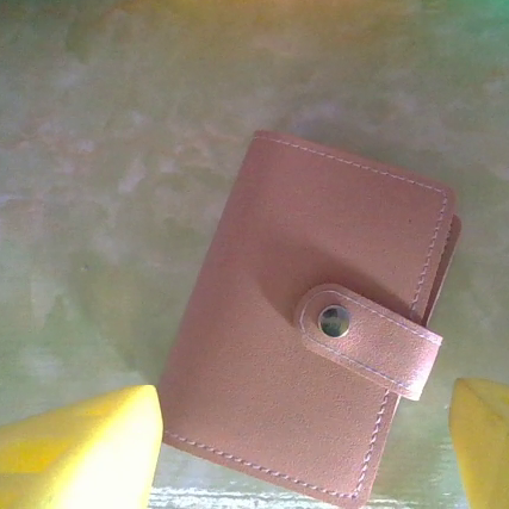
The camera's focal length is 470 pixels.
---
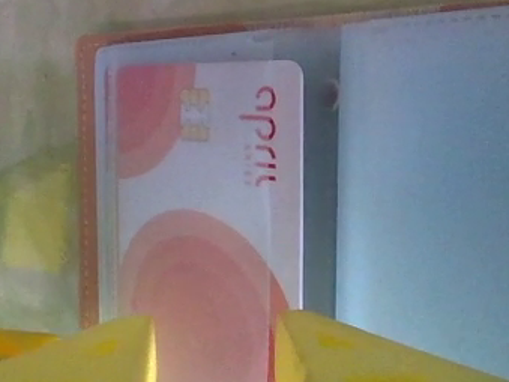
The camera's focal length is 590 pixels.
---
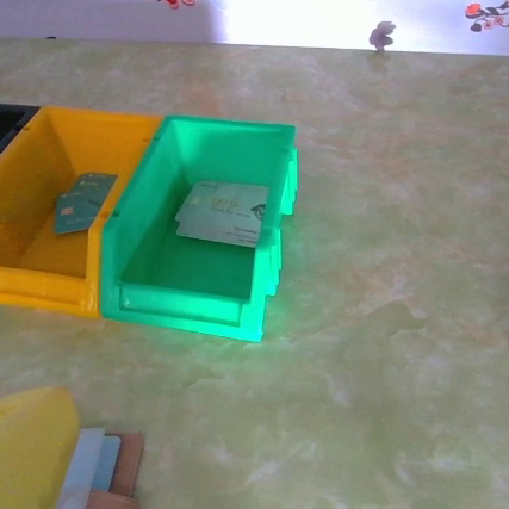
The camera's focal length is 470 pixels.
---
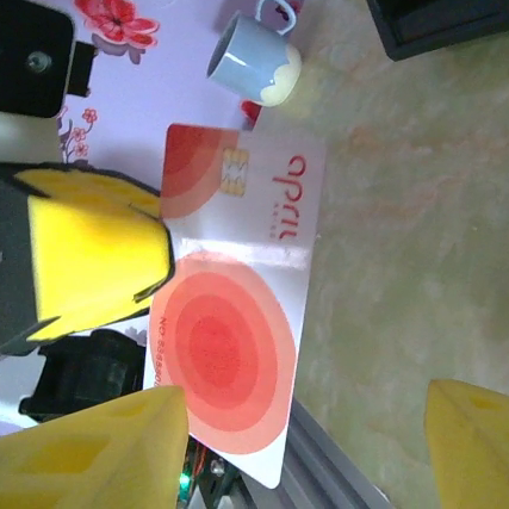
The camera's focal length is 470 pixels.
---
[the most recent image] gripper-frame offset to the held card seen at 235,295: left by 1.8 centimetres / up by 0.6 centimetres / forward by 3.1 centimetres
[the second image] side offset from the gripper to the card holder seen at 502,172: right by 4.3 centimetres
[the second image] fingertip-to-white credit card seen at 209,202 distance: 3.7 centimetres
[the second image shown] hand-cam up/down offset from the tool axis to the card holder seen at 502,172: up by 2.7 centimetres
